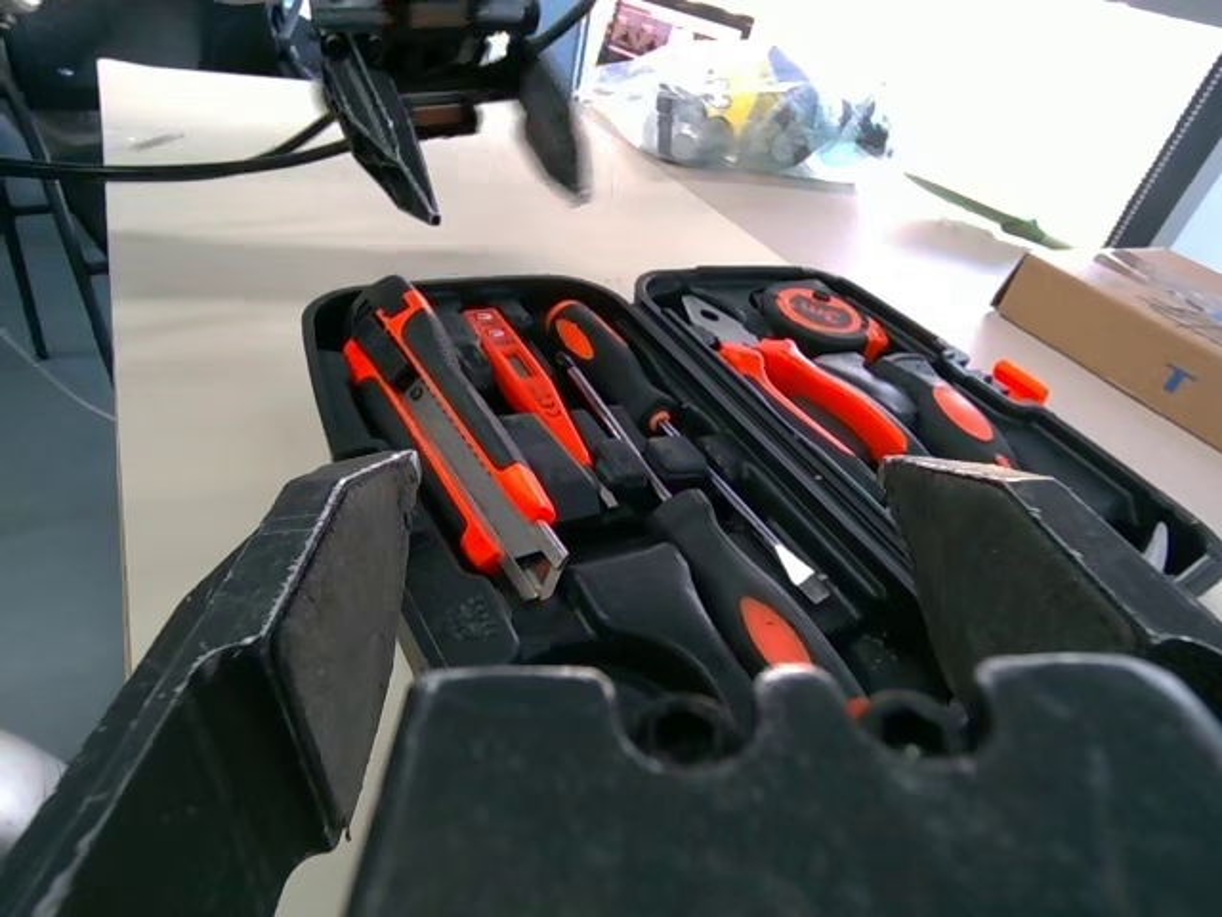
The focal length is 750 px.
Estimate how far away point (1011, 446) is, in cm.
32.7
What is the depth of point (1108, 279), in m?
0.496
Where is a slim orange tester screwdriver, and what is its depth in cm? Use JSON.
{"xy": [512, 375], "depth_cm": 26.9}
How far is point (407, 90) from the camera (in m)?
0.301
